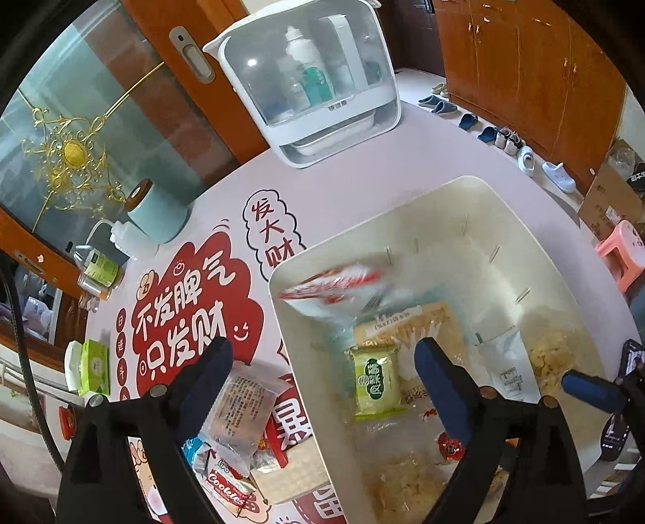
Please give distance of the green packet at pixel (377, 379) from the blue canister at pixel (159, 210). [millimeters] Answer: 509mm
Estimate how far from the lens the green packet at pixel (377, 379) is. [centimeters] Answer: 20.2cm
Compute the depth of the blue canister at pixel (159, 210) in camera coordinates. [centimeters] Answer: 43.3cm
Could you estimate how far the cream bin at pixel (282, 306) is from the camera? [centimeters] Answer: 22.7cm
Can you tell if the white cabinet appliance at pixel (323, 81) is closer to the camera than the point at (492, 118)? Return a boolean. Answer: true
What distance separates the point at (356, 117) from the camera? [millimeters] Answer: 364mm
